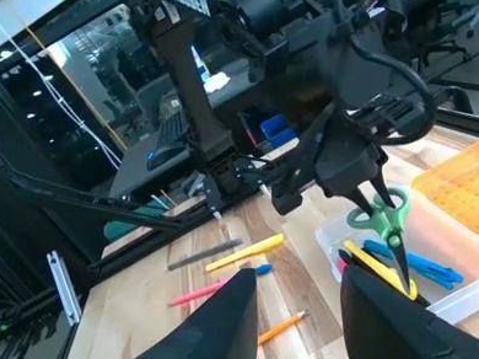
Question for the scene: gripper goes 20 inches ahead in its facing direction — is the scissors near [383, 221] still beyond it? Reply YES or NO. NO
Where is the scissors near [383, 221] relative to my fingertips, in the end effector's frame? Move the gripper 5 inches right, 4 inches down and 12 inches forward.
